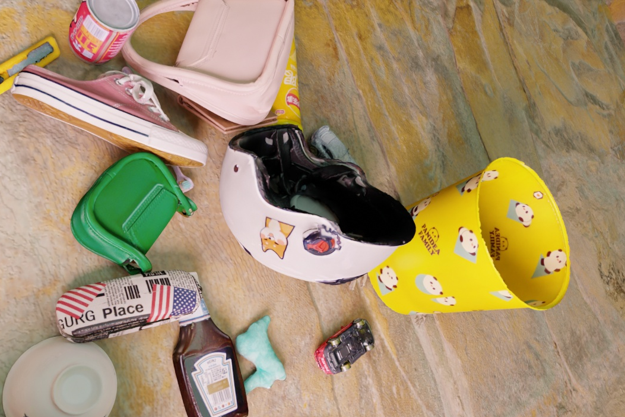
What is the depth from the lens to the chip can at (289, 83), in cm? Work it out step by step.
Opposite edges: (293, 40), (300, 129)
Physical size parallel to the image plane ≈ 14.4 cm
Apparent size = √((300 − 293)² + (129 − 40)²) = 89 px
Focal length ≈ 540 px
Depth = focal length × physical size / apparent size = 540 × 14.4 / 89 = 87.4 cm
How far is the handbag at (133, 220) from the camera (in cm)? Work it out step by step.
Opposite edges: (162, 160), (93, 252)
Physical size parallel to the image plane ≈ 14.2 cm
Apparent size = √((162 − 93)² + (252 − 160)²) = 115 px
Depth = focal length × physical size / apparent size = 540 × 14.2 / 115 = 66.7 cm
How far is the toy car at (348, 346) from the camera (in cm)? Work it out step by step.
Opposite edges: (319, 366), (370, 328)
Physical size parallel to the image plane ≈ 9.7 cm
Apparent size = √((370 − 319)² + (366 − 328)²) = 64 px
Depth = focal length × physical size / apparent size = 540 × 9.7 / 64 = 81.8 cm
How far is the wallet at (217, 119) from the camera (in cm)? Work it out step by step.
Opposite edges: (177, 101), (277, 119)
Physical size parallel to the image plane ≈ 14.8 cm
Apparent size = √((277 − 177)² + (119 − 101)²) = 102 px
Depth = focal length × physical size / apparent size = 540 × 14.8 / 102 = 78.4 cm
